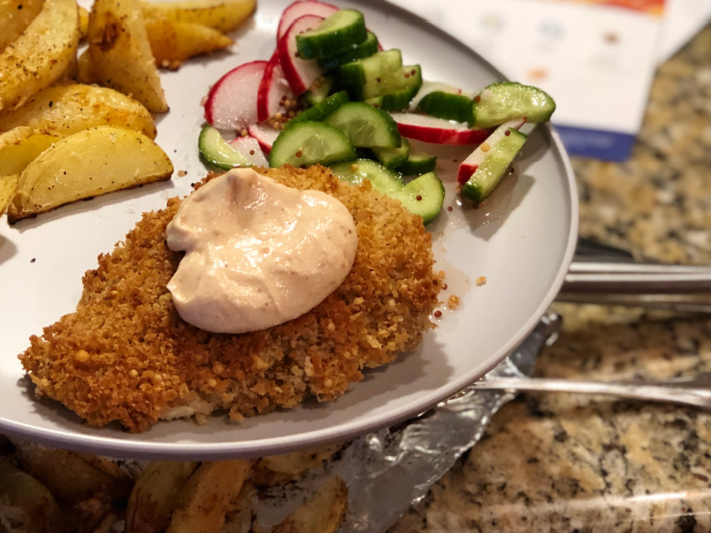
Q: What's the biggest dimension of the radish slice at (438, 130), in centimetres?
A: 3.4
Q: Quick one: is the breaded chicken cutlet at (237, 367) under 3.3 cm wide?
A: No.
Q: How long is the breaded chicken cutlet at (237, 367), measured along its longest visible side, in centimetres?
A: 13.1
